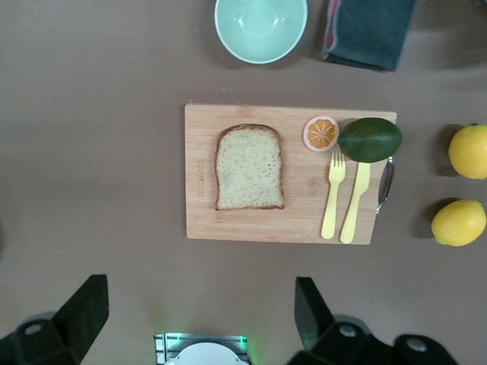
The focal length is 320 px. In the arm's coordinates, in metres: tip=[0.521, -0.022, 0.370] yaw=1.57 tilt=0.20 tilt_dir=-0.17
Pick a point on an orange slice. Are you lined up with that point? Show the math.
Orange slice: at (320, 130)
Where the gripper would land: (223, 135)
Error right in the image ≈ 0.152 m
Error up in the image ≈ 0.009 m
Image right, in the arm's axes = (cos(yaw), sin(yaw)) = (cos(1.57), sin(1.57)) = (0.001, 1.000)
Image up, in the arm's axes = (-sin(yaw), cos(yaw)) = (-1.000, 0.001)
Move = error right × image right + error up × image up = 0.152 × (0.001, 1.000) + 0.009 × (-1.000, 0.001) = (-0.009, 0.152) m
Goal = tip + move = (0.521, -0.022) + (-0.009, 0.152) = (0.512, 0.130) m
Length of the move = √((-0.009)² + 0.152²) = 0.152 m
Lined up (within 0.02 m)? 0.152 ≥ 0.02, so no
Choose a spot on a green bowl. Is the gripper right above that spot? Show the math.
Green bowl: at (260, 11)
Where the gripper would land: (223, 135)
Error right in the image ≈ 0.054 m
Error up in the image ≈ 0.181 m
Image right, in the arm's axes = (cos(yaw), sin(yaw)) = (cos(1.57), sin(1.57)) = (0.001, 1.000)
Image up, in the arm's axes = (-sin(yaw), cos(yaw)) = (-1.000, 0.001)
Move = error right × image right + error up × image up = 0.054 × (0.001, 1.000) + 0.181 × (-1.000, 0.001) = (-0.181, 0.054) m
Goal = tip + move = (0.521, -0.022) + (-0.181, 0.054) = (0.340, 0.032) m
Length of the move = √((-0.181)² + 0.054²) = 0.189 m
Lined up (within 0.02 m)? 0.189 ≥ 0.02, so no
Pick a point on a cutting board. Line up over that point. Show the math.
Cutting board: at (295, 224)
Where the gripper would land: (223, 135)
Error right in the image ≈ 0.124 m
Error up in the image ≈ -0.160 m
Image right, in the arm's axes = (cos(yaw), sin(yaw)) = (cos(1.57), sin(1.57)) = (0.001, 1.000)
Image up, in the arm's axes = (-sin(yaw), cos(yaw)) = (-1.000, 0.001)
Move = error right × image right + error up × image up = 0.124 × (0.001, 1.000) + (-0.160) × (-1.000, 0.001) = (0.160, 0.124) m
Goal = tip + move = (0.521, -0.022) + (0.160, 0.124) = (0.681, 0.102) m
Length of the move = √(0.160² + 0.124²) = 0.202 m
Lined up before moving (within 0.02 m)? 0.202 ≥ 0.02, so no
